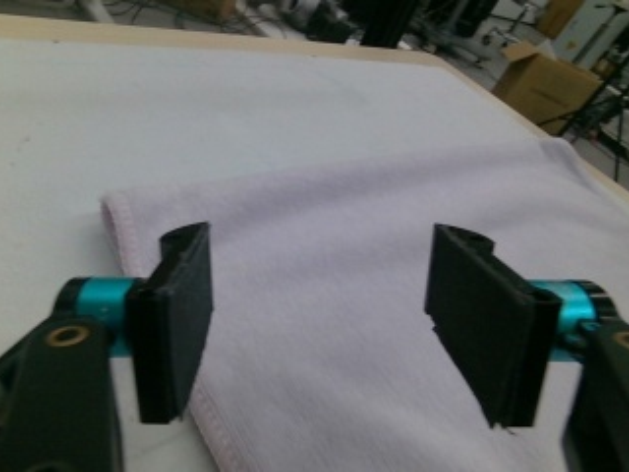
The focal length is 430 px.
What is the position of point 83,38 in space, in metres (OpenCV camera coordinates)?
(-0.142, -0.121, 0.250)

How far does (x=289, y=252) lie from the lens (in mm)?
185

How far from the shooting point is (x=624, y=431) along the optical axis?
55 mm

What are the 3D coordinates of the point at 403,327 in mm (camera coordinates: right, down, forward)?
(37, 38, 181)

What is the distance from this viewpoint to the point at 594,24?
3.14m

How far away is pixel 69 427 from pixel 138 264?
10.4cm

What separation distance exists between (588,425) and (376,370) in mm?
96

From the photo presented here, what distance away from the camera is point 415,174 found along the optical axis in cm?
28.1

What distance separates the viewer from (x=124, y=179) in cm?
17.8

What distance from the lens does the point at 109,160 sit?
182mm

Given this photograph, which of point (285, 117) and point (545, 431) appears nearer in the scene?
point (545, 431)

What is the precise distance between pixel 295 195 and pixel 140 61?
0.13 m

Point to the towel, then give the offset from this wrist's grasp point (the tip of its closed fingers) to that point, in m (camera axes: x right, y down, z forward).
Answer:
(335, 215), offset (0.010, -0.018, 0.103)

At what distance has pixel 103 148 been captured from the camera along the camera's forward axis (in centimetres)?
18.6

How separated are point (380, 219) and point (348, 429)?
118 mm

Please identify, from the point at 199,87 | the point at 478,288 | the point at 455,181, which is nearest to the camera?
the point at 478,288

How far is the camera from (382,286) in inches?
7.61

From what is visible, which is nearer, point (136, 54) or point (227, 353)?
point (227, 353)
